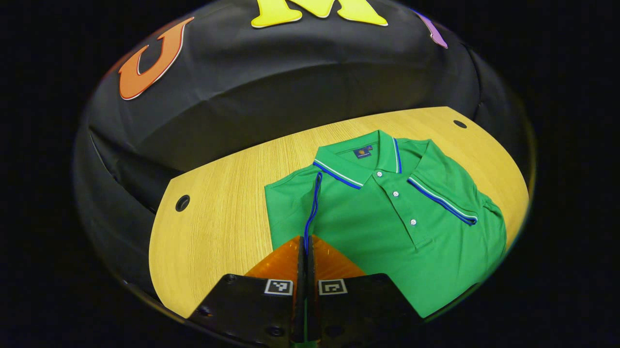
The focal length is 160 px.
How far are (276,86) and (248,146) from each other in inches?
7.35

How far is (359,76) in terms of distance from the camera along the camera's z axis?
10.60 inches

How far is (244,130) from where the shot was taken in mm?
333

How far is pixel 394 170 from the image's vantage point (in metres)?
0.217

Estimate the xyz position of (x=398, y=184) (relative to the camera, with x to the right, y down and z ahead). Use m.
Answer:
(0.130, 0.011, 0.197)

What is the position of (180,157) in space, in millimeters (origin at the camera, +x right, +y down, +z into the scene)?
(-365, -66, 326)

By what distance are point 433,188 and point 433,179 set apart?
0.021m

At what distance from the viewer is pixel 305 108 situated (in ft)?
1.061

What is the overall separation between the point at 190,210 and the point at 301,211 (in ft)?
0.826

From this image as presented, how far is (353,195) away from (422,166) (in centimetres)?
13.8

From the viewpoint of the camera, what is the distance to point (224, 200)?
258mm

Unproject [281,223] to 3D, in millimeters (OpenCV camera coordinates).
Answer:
(-36, 68, 197)

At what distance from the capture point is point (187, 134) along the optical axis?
0.284 m

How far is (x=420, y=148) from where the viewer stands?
23.9 centimetres

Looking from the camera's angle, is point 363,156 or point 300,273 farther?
point 363,156

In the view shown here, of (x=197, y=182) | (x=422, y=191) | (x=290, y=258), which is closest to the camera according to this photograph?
(x=290, y=258)

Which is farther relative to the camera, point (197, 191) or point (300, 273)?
point (197, 191)

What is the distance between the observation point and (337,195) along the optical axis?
0.698 feet

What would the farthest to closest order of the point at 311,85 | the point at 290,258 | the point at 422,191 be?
the point at 311,85 → the point at 422,191 → the point at 290,258

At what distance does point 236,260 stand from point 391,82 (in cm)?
54.0

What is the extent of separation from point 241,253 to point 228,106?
321 millimetres

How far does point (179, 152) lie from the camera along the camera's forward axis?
12.32 inches

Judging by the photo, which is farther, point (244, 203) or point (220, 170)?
point (220, 170)
